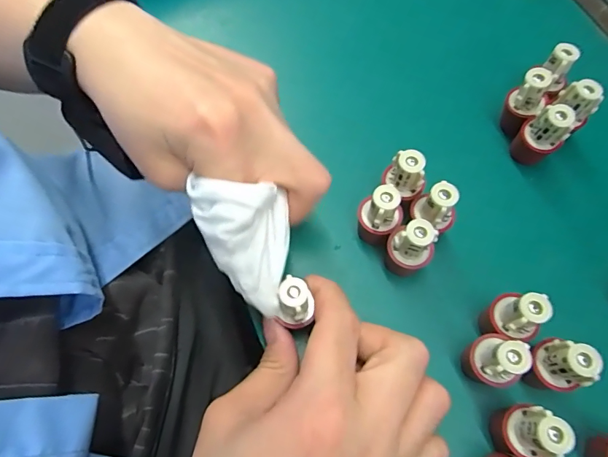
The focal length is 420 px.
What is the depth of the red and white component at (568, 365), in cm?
19.8
